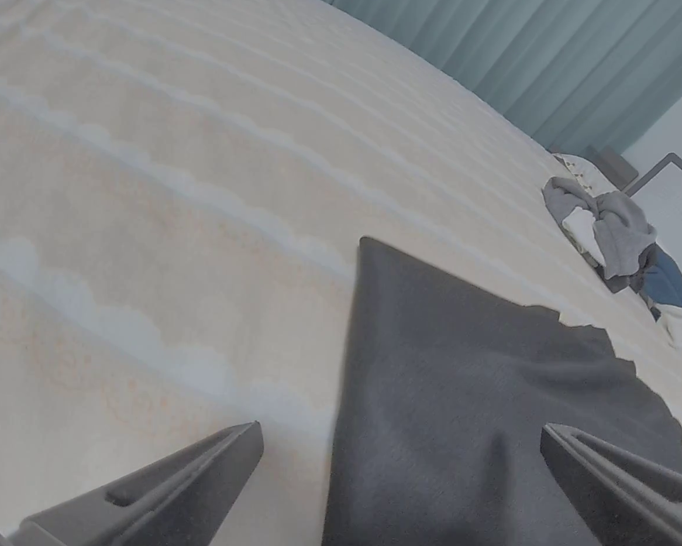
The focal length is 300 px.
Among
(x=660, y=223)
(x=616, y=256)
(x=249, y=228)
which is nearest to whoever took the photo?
(x=249, y=228)

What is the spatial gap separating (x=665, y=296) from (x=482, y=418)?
69.5 cm

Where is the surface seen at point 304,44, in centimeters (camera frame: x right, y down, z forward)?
(-6.3, -32.0, 37.5)

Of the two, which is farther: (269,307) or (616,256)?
(616,256)

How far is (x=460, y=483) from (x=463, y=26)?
1607 millimetres

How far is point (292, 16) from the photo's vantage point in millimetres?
487

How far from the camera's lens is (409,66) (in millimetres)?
660

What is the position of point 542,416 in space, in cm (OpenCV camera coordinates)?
(9.8, 7.2, 12.0)

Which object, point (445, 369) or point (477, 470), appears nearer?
point (477, 470)

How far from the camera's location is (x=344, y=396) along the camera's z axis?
0.10 meters

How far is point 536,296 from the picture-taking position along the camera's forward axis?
223mm

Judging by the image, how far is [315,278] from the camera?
140 millimetres

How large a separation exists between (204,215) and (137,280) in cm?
4.4

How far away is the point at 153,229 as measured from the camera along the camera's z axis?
120 millimetres

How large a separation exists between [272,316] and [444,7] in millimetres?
1563

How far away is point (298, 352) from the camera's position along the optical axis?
0.11 m

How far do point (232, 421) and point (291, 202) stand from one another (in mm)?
113

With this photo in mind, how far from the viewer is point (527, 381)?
133 mm

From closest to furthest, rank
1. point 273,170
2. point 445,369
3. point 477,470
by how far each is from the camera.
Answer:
point 477,470
point 445,369
point 273,170

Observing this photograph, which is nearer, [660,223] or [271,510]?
[271,510]

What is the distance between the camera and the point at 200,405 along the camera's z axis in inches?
3.50

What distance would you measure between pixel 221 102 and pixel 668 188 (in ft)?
5.47

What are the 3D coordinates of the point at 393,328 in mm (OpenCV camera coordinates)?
(22, 23, 126)
